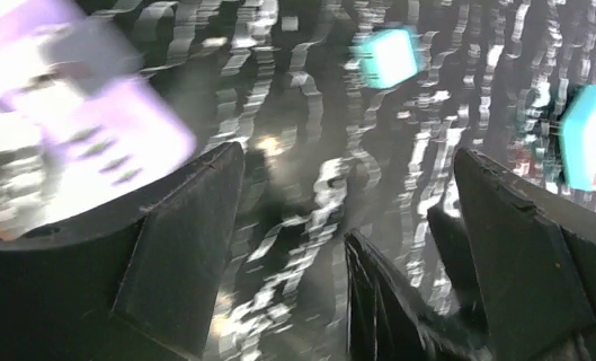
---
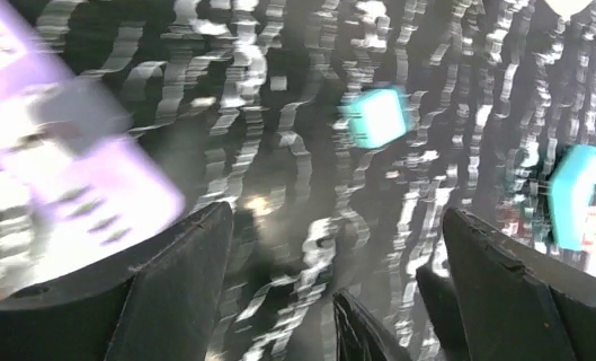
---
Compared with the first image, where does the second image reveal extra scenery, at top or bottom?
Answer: top
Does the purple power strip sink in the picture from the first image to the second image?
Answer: yes
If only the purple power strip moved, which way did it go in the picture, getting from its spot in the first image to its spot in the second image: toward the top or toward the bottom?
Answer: toward the bottom
